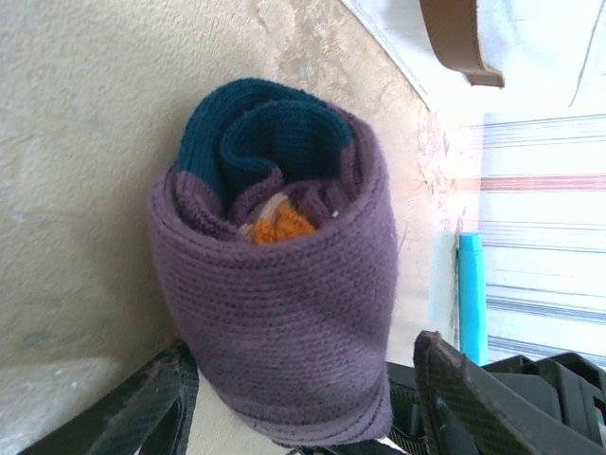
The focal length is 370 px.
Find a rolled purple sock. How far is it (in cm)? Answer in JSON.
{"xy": [285, 313], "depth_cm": 6.5}
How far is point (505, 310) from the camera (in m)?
0.66
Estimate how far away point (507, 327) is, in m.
0.66
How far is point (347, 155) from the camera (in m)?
0.08
